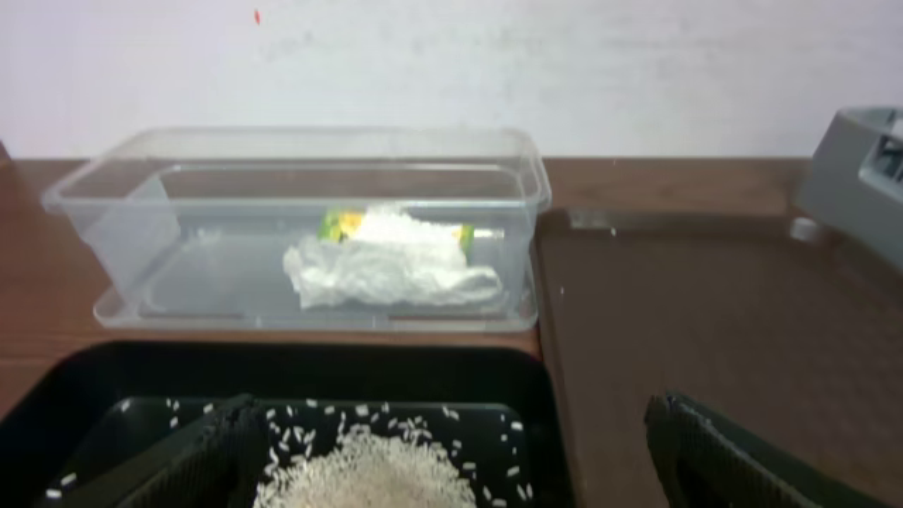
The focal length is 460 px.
[request] The black tray at <67, 431> sideways from the fingers: how far?
A. 21.1 cm right
B. 21.1 cm left
[reply] B
[request] I need the approach-axis distance from the fingertips to the black tray at <67, 431>.
A. 107.1 cm
B. 23.3 cm
C. 10.9 cm
D. 50.0 cm
[reply] C
[request] To get the black tray at <67, 431> straight ahead of the gripper, up or down in its camera view?
A. up
B. down
[reply] B
